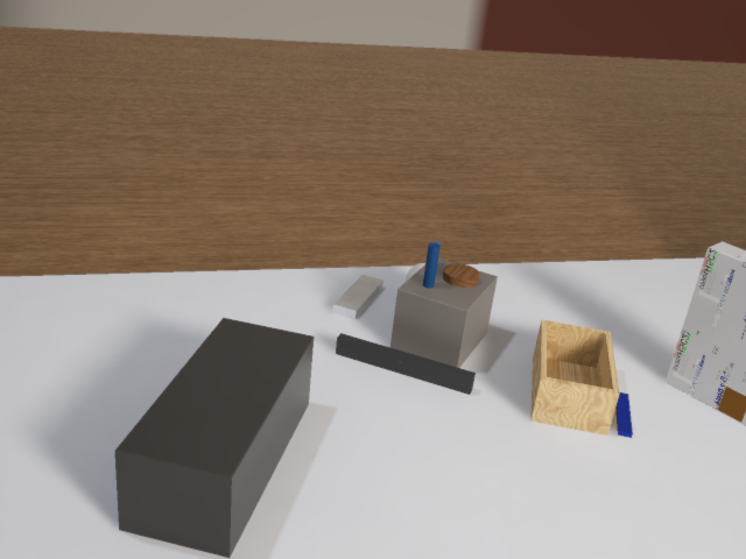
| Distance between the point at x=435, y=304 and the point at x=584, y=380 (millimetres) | 160 millimetres |
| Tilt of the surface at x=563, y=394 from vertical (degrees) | 0 degrees |
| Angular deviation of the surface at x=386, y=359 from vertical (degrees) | 1 degree |
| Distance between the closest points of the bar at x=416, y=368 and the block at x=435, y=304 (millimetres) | 21 millimetres |
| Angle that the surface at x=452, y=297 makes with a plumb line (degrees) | 90 degrees |
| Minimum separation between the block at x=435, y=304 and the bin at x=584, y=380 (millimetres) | 54 millimetres |
